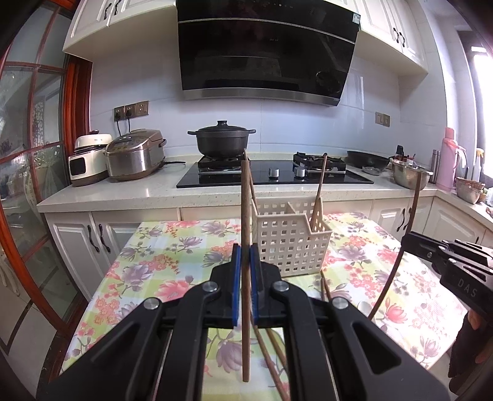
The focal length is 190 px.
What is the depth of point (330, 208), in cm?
63.6
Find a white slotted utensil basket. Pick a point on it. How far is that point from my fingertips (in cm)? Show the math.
Where the fingertips would meet: at (245, 252), depth ≈ 13.1 cm
White slotted utensil basket: at (286, 241), depth ≈ 32.6 cm
Ahead = object depth - fingertip depth = 32.6 - 13.1 = 19.5 cm
Right of the fingertips ≈ 7.2 cm
Down from the fingertips ≈ 3.3 cm
Straight-line distance = √(ahead² + right² + down²) = √(19.5² + 7.2² + 3.3²) = 21.0 cm
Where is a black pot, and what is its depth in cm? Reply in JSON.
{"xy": [221, 141], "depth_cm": 72.1}
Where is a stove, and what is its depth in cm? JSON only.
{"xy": [209, 171], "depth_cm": 75.3}
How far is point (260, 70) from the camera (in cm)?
79.4
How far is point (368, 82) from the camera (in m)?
0.979
